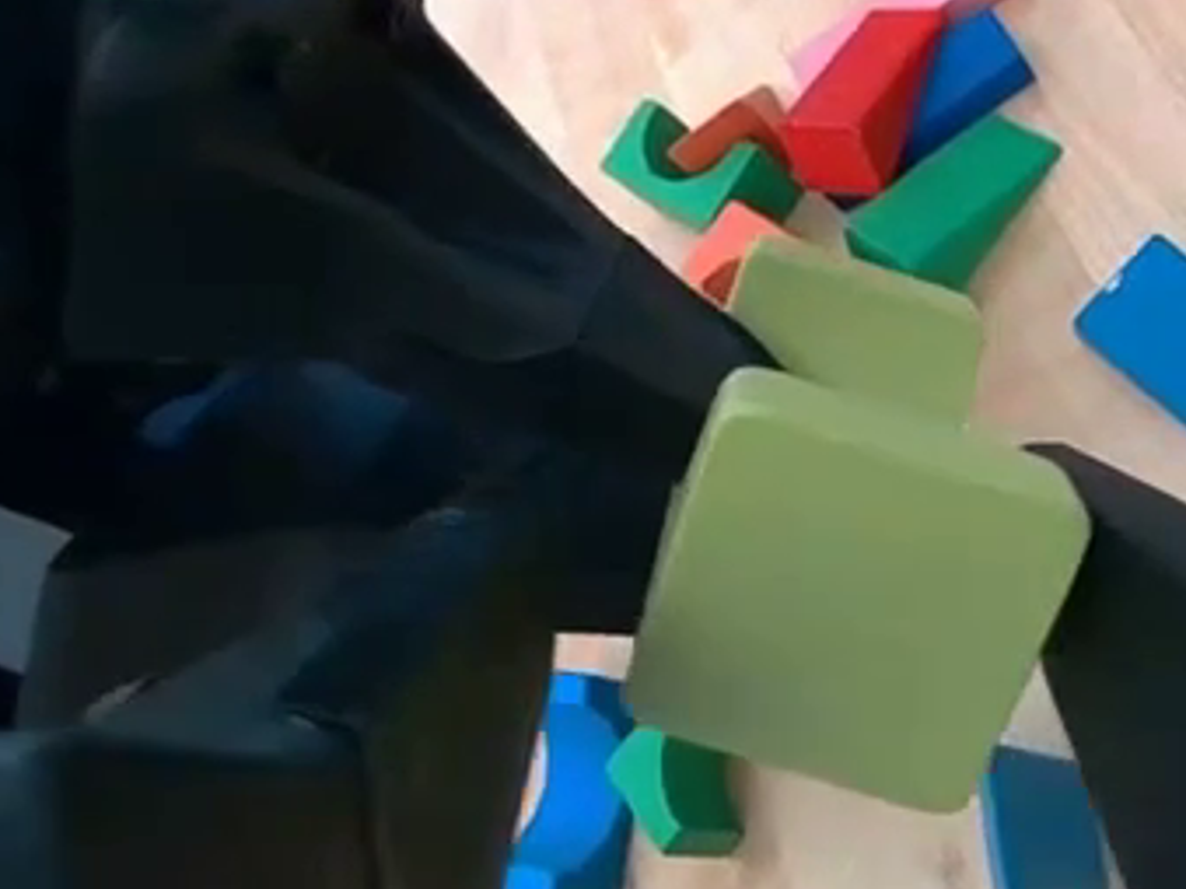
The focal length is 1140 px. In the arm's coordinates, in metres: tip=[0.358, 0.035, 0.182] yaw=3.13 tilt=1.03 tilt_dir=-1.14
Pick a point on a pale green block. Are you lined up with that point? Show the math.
Pale green block: pixel (844, 586)
Going straight down, the gripper lands at: (803, 506)
Gap right in the picture ≈ 0.012 m
Gap up in the picture ≈ -0.014 m
Picture right, in the arm's axes = (cos(yaw), sin(yaw)) = (cos(3.13), sin(3.13)) = (-1.000, 0.012)
Picture up, in the arm's axes = (-sin(yaw), cos(yaw)) = (-0.012, -1.000)
Move = gap right × picture right + gap up × picture up = 0.012 × (-1.000, 0.012) + (-0.014) × (-0.012, -1.000) = (-0.012, 0.014) m
Goal = tip + move = (0.358, 0.035) + (-0.012, 0.014) = (0.346, 0.049) m
Length of the move = √((-0.012)² + 0.014²) = 0.018 m
Lined up (within 0.02 m)? 0.018 < 0.02, so yes
